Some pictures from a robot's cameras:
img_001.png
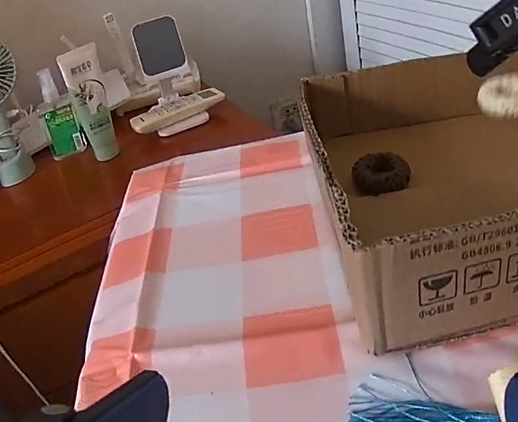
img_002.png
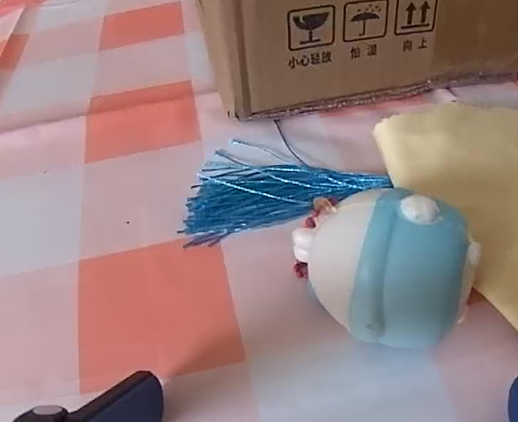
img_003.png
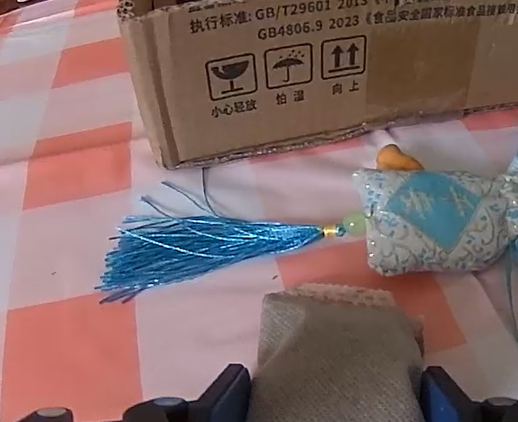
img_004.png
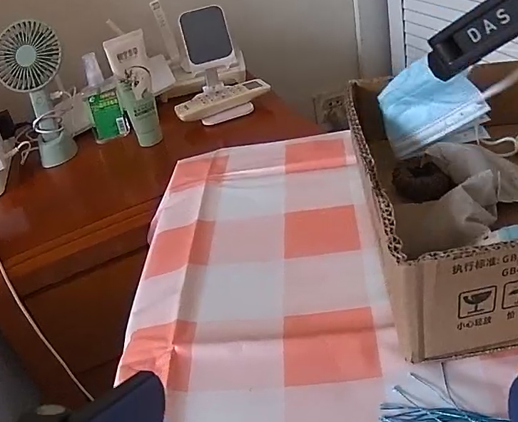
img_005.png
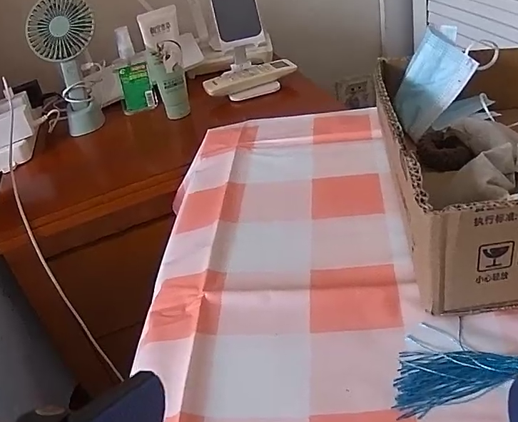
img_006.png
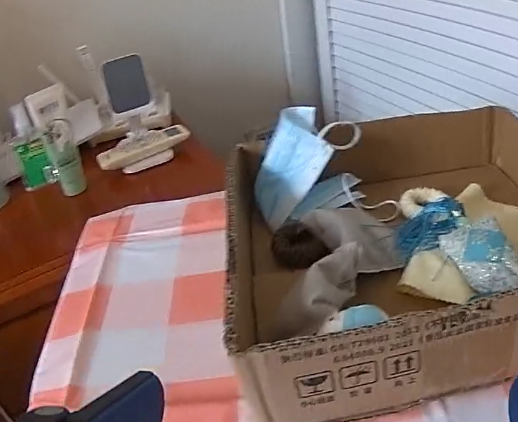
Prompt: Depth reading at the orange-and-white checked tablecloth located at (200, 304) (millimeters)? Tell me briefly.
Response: Roughly 402 mm from the viewpoint.

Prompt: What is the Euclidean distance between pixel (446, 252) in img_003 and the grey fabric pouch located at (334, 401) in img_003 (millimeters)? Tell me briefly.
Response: Estimated: 76 mm.

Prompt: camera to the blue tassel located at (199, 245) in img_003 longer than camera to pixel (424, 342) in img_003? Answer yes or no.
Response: yes

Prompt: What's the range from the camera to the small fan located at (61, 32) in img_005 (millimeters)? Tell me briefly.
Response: Roughly 688 mm.

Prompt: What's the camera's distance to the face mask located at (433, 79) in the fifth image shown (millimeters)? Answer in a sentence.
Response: The face mask located at (433, 79) in the fifth image shown sits about 415 mm away.

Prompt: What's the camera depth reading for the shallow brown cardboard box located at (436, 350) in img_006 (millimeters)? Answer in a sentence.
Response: The camera is 262 mm from the shallow brown cardboard box located at (436, 350) in img_006.

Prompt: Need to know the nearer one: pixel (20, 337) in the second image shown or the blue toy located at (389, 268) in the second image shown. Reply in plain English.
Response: The blue toy located at (389, 268) in the second image shown, by the look of it.

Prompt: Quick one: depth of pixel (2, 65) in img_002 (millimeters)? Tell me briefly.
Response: 305 mm, roughly.

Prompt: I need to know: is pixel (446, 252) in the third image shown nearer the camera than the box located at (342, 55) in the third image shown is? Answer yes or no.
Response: yes

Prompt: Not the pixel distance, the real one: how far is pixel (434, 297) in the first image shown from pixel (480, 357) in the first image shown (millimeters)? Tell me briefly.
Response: approx 47 mm

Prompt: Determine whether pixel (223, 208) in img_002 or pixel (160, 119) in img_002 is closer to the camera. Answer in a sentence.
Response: Pixel (223, 208) in img_002 is closest.

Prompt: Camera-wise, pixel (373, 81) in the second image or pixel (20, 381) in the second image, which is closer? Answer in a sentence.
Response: I'd say pixel (20, 381) in the second image.

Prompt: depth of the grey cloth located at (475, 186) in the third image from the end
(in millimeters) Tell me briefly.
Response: Close to 299 mm.

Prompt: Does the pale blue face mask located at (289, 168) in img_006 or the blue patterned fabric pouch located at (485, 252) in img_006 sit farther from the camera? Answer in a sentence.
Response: My answer is the pale blue face mask.

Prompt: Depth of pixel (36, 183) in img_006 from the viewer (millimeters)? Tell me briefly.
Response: 741 mm, roughly.

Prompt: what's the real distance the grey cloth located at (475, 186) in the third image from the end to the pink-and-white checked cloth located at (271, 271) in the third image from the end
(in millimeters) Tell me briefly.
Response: About 145 mm, straight-line.

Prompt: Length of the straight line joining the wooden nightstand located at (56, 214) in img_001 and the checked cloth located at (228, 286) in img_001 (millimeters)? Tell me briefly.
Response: Around 336 mm, point to point.

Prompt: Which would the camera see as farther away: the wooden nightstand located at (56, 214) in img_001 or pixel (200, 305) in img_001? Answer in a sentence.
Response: The wooden nightstand located at (56, 214) in img_001, it's more distant.

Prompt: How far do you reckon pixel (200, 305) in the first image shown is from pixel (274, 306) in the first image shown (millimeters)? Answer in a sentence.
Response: It's about 49 mm.

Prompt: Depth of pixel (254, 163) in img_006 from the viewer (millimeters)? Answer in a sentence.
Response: That's 463 mm.

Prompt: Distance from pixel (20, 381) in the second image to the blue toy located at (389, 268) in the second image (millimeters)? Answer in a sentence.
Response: I get 122 mm.

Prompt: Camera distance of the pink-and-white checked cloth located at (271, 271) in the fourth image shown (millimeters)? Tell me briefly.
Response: Close to 360 mm.

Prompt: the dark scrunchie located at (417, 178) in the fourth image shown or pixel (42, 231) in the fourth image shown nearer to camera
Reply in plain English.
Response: The dark scrunchie located at (417, 178) in the fourth image shown, by the look of it.

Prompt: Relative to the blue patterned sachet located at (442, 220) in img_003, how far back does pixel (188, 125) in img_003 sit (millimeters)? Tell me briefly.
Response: 41 mm farther.

